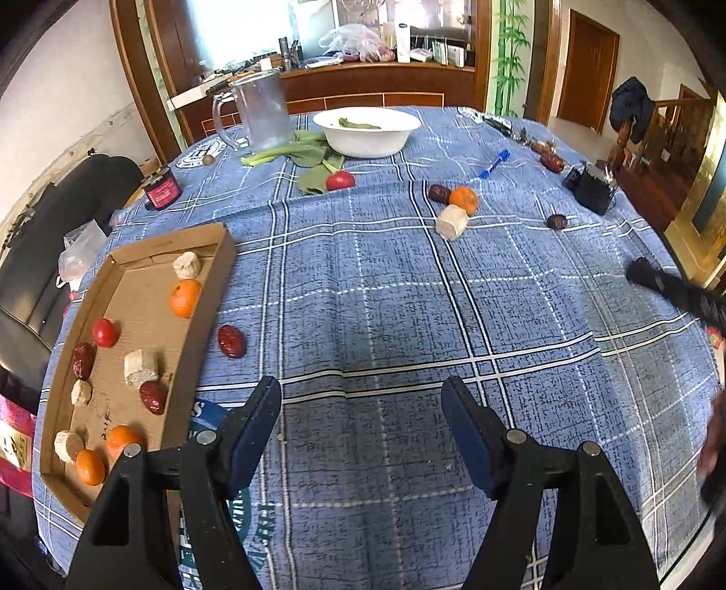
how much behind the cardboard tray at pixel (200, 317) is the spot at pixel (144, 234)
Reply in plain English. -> The extra depth of the spot at pixel (144, 234) over the cardboard tray at pixel (200, 317) is 12.2 centimeters.
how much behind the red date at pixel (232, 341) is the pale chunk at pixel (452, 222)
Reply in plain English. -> The extra depth of the pale chunk at pixel (452, 222) over the red date at pixel (232, 341) is 4.3 centimeters.
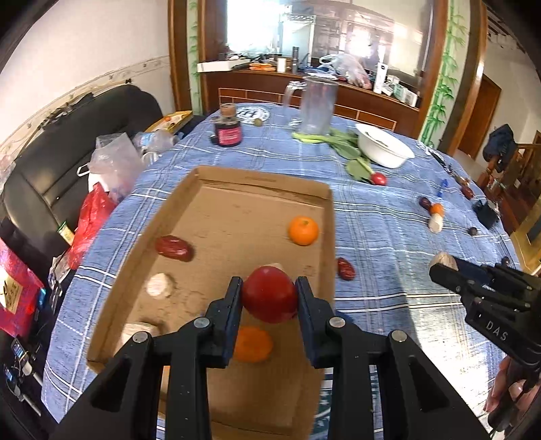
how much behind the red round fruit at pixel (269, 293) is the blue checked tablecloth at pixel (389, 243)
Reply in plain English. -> The extra depth of the blue checked tablecloth at pixel (389, 243) over the red round fruit at pixel (269, 293) is 16.1 centimeters.
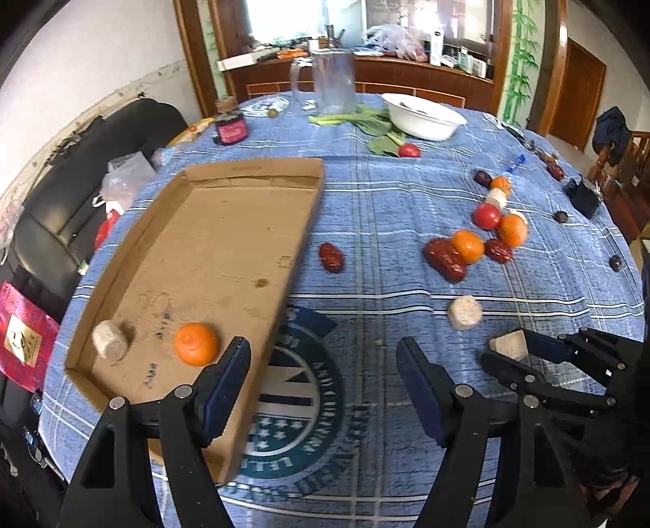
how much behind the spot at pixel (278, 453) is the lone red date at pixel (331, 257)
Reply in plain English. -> The extra depth of the lone red date at pixel (331, 257) over the spot at pixel (278, 453) is 7.5 centimeters.
